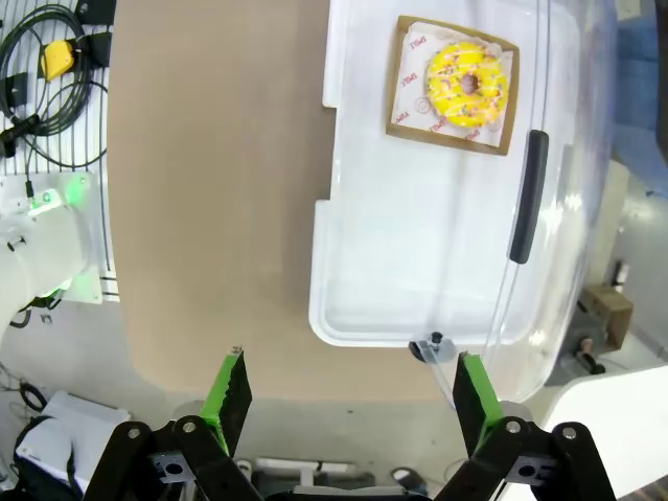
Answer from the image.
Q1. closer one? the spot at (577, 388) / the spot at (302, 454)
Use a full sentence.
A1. Between the spot at (302, 454) and the spot at (577, 388), the nearer to the camera turns out to be the spot at (577, 388).

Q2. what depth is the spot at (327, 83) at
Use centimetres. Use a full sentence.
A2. The picture puts the spot at (327, 83) at a depth of 36.3 centimeters.

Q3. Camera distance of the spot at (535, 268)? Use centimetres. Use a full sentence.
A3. From the lens, the spot at (535, 268) is about 46.4 centimeters away.

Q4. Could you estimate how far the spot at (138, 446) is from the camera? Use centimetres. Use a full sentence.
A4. In camera coordinates, the spot at (138, 446) has a depth of 8.5 centimeters.

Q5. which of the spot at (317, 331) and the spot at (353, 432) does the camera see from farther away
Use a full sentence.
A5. In terms of distance to the camera, between the spot at (317, 331) and the spot at (353, 432) the larger belongs to the spot at (353, 432).

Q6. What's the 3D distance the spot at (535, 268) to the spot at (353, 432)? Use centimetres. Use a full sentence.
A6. Going straight from the spot at (535, 268) to the spot at (353, 432) covers 161.5 centimeters.

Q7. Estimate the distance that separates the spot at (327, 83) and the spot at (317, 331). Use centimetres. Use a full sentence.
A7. Measured in 3D, the distance from the spot at (327, 83) to the spot at (317, 331) is 28.6 centimeters.

